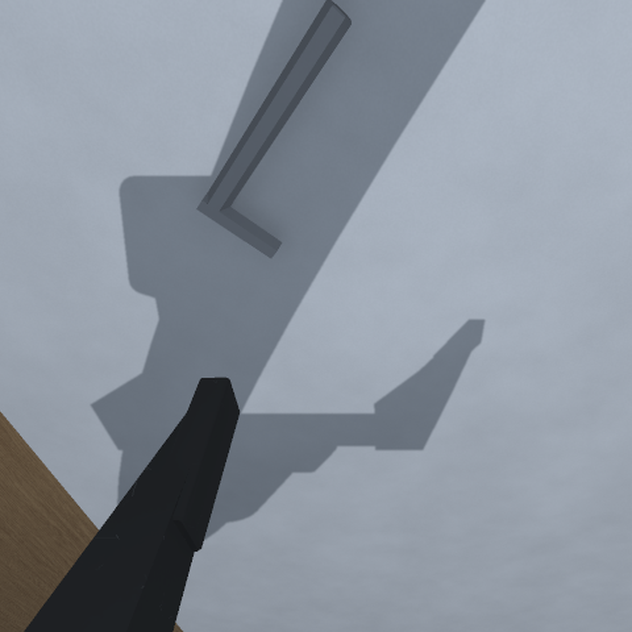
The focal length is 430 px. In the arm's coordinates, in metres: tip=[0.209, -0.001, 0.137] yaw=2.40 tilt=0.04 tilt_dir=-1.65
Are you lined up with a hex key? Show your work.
Hex key: at (271, 125)
Where the gripper would land: (422, 248)
Gap right in the picture ~ -0.052 m
Gap up in the picture ~ 0.048 m
Picture right, in the arm's axes = (cos(yaw), sin(yaw)) = (cos(2.40), sin(2.40)) = (-0.737, 0.675)
Picture up, in the arm's axes = (-sin(yaw), cos(yaw)) = (-0.675, -0.737)
Move = gap right * picture right + gap up * picture up = -0.052 * (-0.737, 0.675) + 0.048 * (-0.675, -0.737) = (0.006, -0.070) m
Target = tip + move = (0.209, -0.001) + (0.006, -0.070) = (0.215, -0.071) m
Length of the move = sqrt(0.006**2 + (-0.070)**2) = 0.070 m
Lined up (within 0.02 m)? 0.070 >= 0.02, so no
